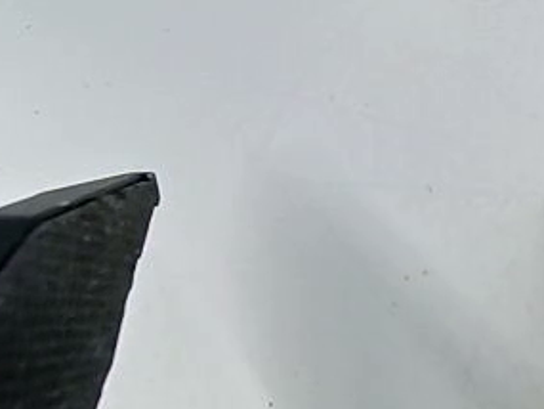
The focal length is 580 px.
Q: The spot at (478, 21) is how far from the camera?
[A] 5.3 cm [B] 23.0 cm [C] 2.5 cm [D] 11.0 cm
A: [D] 11.0 cm
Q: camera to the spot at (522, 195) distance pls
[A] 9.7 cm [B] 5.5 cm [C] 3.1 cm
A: [A] 9.7 cm
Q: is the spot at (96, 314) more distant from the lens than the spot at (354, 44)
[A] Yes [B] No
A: [B] No
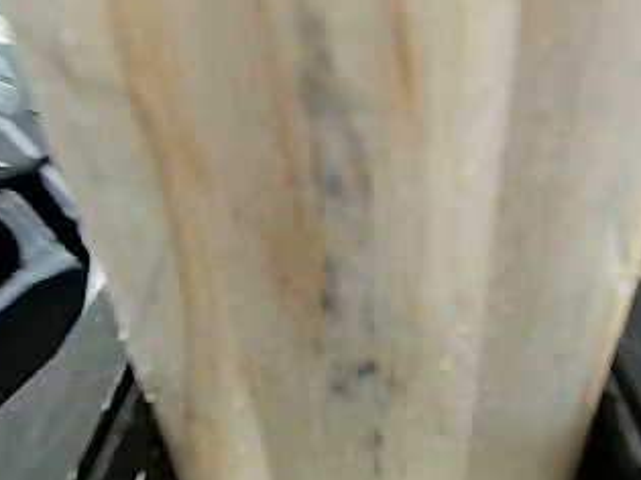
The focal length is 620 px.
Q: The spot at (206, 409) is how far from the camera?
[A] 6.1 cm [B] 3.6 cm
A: [A] 6.1 cm
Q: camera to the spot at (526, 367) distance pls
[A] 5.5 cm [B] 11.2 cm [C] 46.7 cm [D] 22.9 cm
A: [A] 5.5 cm
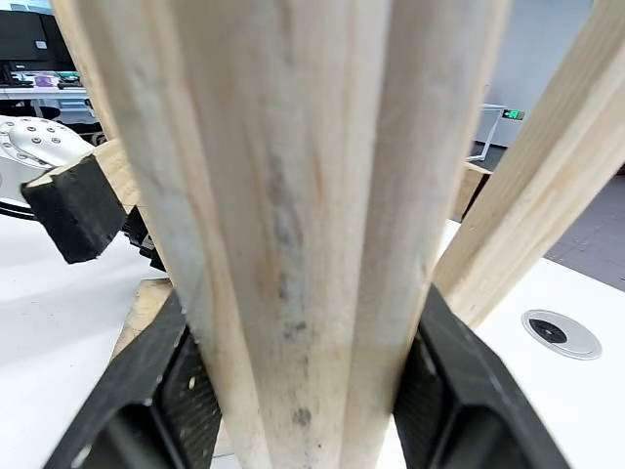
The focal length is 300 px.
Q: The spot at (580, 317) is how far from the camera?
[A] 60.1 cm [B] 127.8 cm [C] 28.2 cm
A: [C] 28.2 cm
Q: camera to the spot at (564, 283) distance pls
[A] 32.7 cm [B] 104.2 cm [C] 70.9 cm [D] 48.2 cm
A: [A] 32.7 cm
